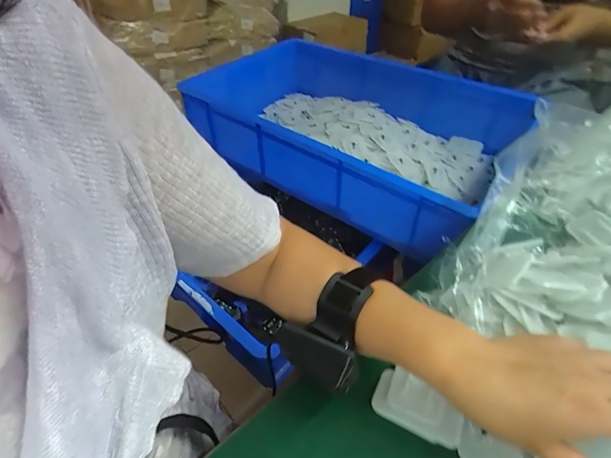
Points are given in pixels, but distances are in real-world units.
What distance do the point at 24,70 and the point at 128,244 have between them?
3.55 inches

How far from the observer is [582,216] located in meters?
0.41

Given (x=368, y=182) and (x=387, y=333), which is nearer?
(x=387, y=333)

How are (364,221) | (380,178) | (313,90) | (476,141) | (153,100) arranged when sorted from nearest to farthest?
(153,100) < (380,178) < (364,221) < (476,141) < (313,90)

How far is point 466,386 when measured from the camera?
0.781 ft

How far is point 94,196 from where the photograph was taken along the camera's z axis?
180 millimetres

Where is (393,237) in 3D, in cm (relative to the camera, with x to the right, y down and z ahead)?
(14.3, 1.3, 59.3)

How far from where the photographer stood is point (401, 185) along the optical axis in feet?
1.65

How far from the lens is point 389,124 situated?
2.507ft

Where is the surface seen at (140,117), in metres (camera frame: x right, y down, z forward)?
(-0.092, -0.063, 0.203)

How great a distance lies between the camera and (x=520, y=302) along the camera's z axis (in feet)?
1.09

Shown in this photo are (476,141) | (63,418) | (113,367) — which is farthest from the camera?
(476,141)

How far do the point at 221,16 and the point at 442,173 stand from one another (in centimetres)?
144.0

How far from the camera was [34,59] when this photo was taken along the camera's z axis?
0.16 m

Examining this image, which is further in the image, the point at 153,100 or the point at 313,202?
the point at 313,202

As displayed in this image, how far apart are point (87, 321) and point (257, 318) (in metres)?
0.51

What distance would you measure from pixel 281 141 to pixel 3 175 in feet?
1.69

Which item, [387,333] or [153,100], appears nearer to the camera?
[153,100]

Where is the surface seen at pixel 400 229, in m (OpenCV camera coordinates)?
(0.149, 0.001, 0.571)

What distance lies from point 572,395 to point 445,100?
2.021 ft

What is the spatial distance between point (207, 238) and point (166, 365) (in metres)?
0.10

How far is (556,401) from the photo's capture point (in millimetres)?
219

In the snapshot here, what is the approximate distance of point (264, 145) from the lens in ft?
2.17
